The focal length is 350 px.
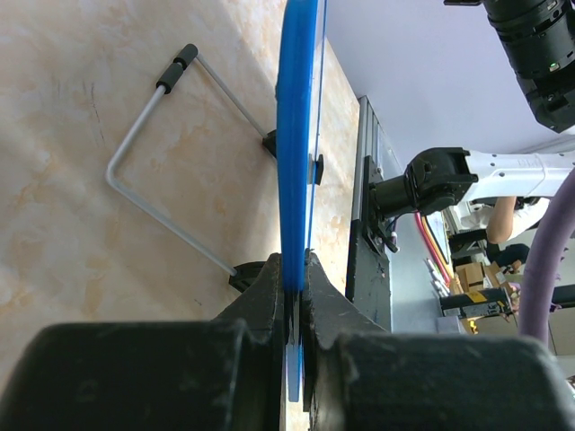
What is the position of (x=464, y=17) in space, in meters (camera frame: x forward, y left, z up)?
(0.639, -0.317, 0.366)

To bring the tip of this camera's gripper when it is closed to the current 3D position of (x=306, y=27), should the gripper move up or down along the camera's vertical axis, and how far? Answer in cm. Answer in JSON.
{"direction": "up", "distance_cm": 5.3}

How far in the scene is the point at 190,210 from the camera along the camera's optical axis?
9.31 inches

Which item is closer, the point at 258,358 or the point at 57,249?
the point at 258,358

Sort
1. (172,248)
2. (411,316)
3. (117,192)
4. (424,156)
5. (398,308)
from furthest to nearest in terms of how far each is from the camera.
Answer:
(411,316), (398,308), (424,156), (172,248), (117,192)

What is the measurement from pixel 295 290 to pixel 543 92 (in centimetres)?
39.4

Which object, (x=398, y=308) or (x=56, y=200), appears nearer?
(x=56, y=200)

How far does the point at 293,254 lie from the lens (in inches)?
3.42

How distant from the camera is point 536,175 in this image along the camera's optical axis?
0.495 meters

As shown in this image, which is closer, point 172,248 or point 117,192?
point 117,192

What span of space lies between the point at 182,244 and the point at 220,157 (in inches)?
3.44

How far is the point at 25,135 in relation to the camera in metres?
0.160

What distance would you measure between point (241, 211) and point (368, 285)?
0.254 m

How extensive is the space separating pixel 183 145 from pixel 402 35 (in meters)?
0.601

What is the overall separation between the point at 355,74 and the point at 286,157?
74.8 cm

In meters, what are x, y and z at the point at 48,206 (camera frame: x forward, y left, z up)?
(0.160, 0.112, 0.004)

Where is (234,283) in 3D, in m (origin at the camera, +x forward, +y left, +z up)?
(0.247, 0.041, -0.047)

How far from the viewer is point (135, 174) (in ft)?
0.675

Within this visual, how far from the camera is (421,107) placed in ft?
2.557

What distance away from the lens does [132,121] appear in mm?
214

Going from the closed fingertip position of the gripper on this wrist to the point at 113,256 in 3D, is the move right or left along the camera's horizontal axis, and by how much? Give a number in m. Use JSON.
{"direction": "left", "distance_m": 0.093}

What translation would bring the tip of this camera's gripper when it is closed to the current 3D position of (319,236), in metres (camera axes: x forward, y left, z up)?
(0.243, -0.029, -0.004)

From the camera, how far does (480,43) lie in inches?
26.26

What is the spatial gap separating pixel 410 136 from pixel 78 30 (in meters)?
0.759

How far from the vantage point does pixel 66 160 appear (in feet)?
0.568

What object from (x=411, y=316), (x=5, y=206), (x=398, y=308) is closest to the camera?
(x=5, y=206)

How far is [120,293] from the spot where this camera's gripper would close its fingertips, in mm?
96
